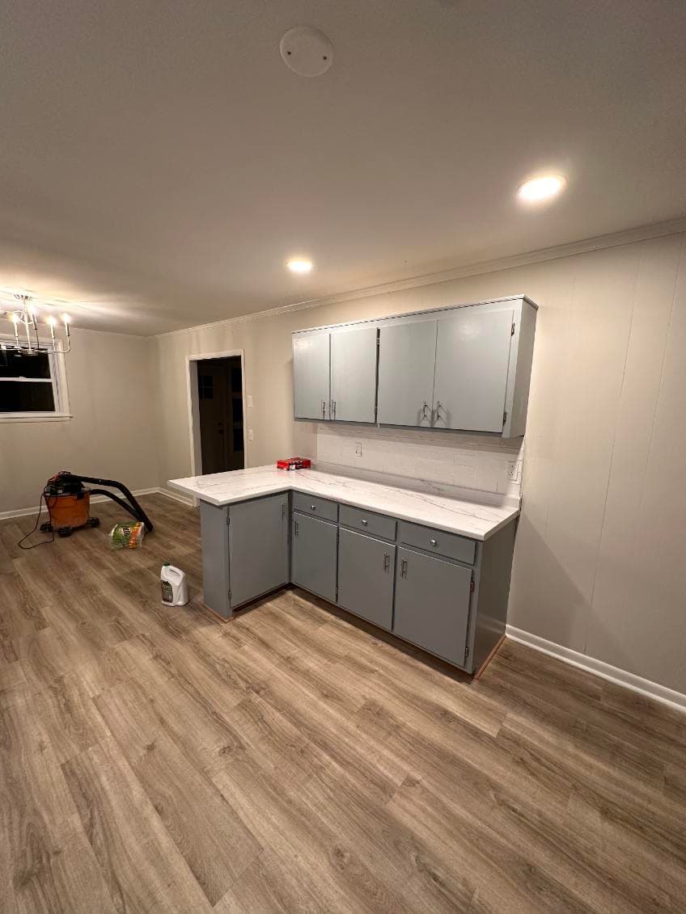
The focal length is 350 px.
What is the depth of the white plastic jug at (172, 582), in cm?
273.2
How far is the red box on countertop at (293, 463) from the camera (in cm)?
345.2
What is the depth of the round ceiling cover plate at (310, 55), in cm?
92.9
